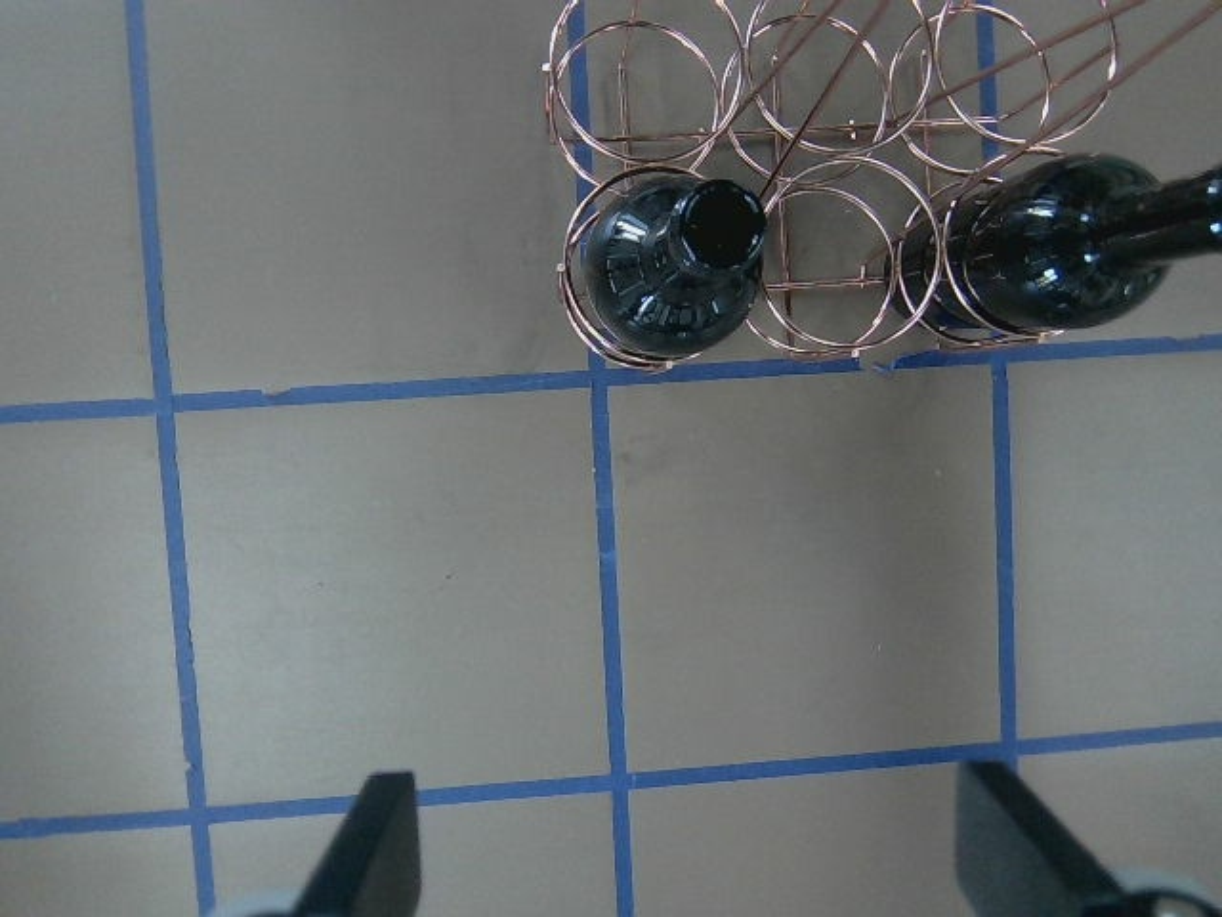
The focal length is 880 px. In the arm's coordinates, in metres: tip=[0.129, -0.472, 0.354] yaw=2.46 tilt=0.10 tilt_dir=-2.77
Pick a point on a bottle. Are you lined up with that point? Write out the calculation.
Bottle: pixel (673, 253)
Going straight down, the gripper lands at: (609, 553)
Gap right in the image: about 0.011 m
Gap up in the image: about 0.120 m
Image right, in the arm's axes = (cos(yaw), sin(yaw)) = (cos(2.46), sin(2.46)) = (-0.777, 0.630)
Image up, in the arm's axes = (-sin(yaw), cos(yaw)) = (-0.630, -0.777)
Move = gap right * image right + gap up * image up = 0.011 * (-0.777, 0.630) + 0.120 * (-0.630, -0.777) = (-0.084, -0.086) m
Goal = tip + move = (0.129, -0.472) + (-0.084, -0.086) = (0.045, -0.558) m
Length of the move = sqrt((-0.084)^2 + (-0.086)^2) = 0.120 m
Lined up (within 0.02 m)? 0.120 >= 0.02, so no
